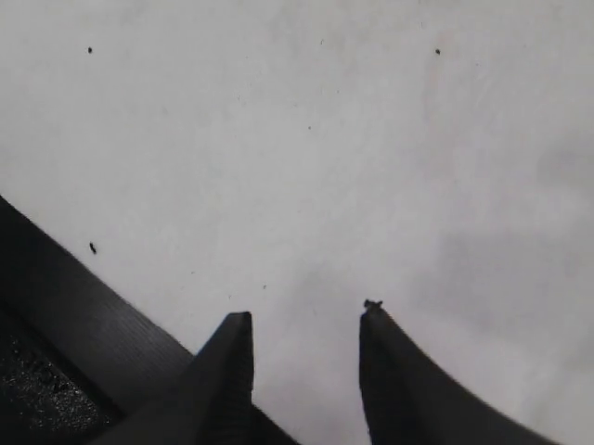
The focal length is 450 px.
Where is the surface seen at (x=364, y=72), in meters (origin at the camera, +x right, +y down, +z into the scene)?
(0.042, -0.087, 0.305)

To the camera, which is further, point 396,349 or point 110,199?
point 110,199

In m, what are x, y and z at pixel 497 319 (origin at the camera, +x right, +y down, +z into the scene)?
(0.122, 0.072, 0.285)

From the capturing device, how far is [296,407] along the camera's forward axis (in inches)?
11.56

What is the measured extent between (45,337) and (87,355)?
0.033 metres

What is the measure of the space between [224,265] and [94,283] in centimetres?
9.1

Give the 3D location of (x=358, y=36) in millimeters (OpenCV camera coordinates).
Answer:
(38, -112, 307)

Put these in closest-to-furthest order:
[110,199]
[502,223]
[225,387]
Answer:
[225,387] → [502,223] → [110,199]

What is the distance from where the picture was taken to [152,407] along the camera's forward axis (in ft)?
0.244

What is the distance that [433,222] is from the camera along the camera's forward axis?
0.294m

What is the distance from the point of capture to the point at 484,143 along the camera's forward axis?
294 mm

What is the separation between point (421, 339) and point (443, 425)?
23.1 cm

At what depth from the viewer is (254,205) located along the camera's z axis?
30.7 cm

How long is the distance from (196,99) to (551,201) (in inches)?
9.49

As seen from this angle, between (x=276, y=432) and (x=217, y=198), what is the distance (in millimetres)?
156

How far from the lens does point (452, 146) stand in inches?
11.65

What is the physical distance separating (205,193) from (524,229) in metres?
0.208

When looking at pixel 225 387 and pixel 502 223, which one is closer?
pixel 225 387

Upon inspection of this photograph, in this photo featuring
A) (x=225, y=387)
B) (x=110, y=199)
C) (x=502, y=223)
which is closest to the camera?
(x=225, y=387)

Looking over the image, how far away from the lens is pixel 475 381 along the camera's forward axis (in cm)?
28.4

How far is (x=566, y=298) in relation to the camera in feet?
0.924

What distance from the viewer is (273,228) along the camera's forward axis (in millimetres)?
304
